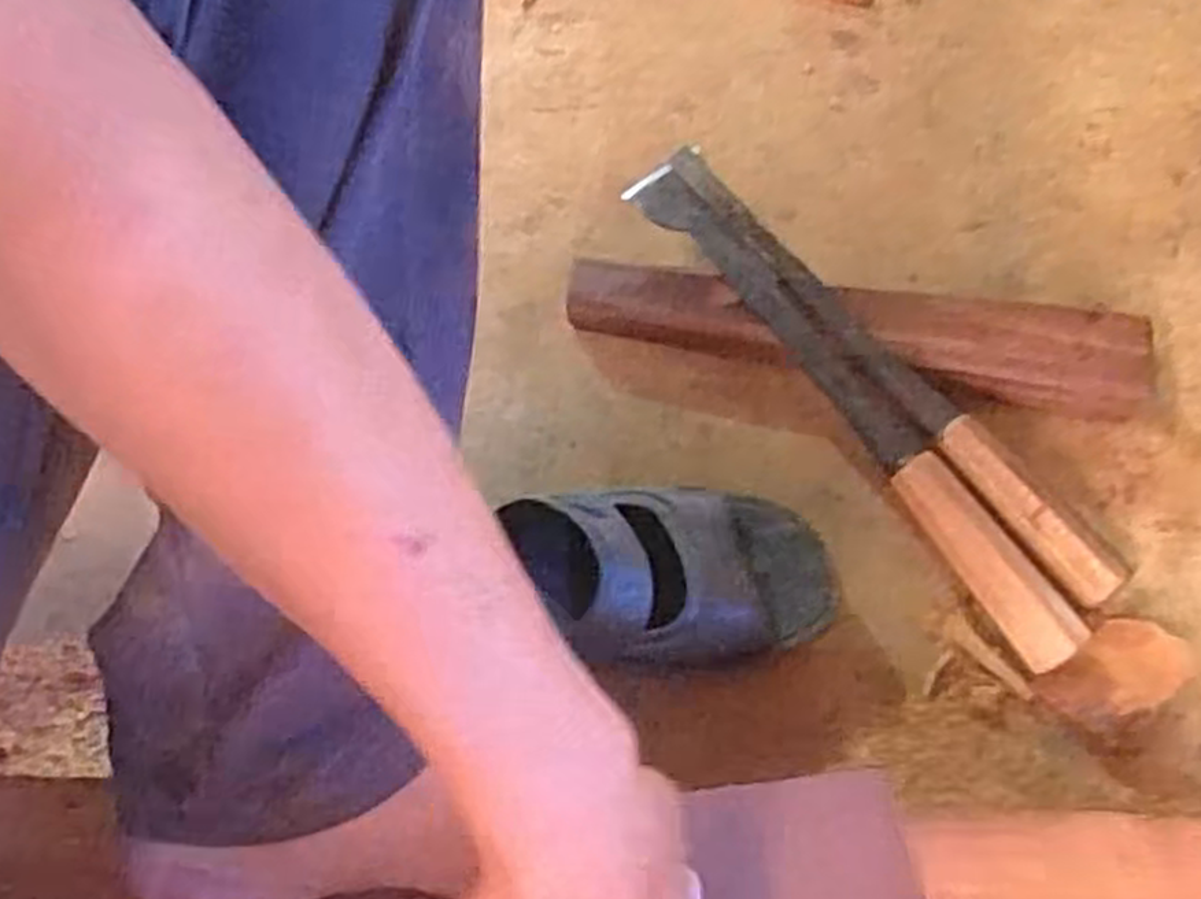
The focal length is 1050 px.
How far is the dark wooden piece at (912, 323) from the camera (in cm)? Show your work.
Edges: (564, 301), (1156, 371)
True span ≈ 36.3 cm
Apparent span = √((1156 - 564)² + (371 - 301)²) = 596 px
Depth = focal length × true span / apparent span = 1050 × 36.3 / 596 = 64.0 cm
